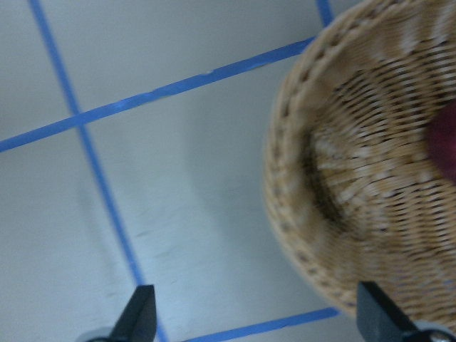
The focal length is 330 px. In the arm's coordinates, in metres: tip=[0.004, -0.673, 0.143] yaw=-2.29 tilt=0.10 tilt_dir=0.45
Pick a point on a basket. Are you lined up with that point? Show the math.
Basket: pixel (361, 206)
Spot straight below the gripper: (257, 223)
Error right in the picture ~ 0.086 m
Error up in the picture ~ 0.017 m
Picture right, in the arm's axes = (cos(yaw), sin(yaw)) = (cos(-2.29), sin(-2.29)) = (-0.659, -0.752)
Picture up, in the arm's axes = (-sin(yaw), cos(yaw)) = (0.752, -0.659)
Move = error right * picture right + error up * picture up = 0.086 * (-0.659, -0.752) + 0.017 * (0.752, -0.659) = (-0.044, -0.076) m
New position = tip + move = (0.004, -0.673) + (-0.044, -0.076) = (-0.040, -0.749) m
Distance to move = sqrt((-0.044)**2 + (-0.076)**2) = 0.088 m
Lined up (within 0.02 m)? 0.088 >= 0.02, so no
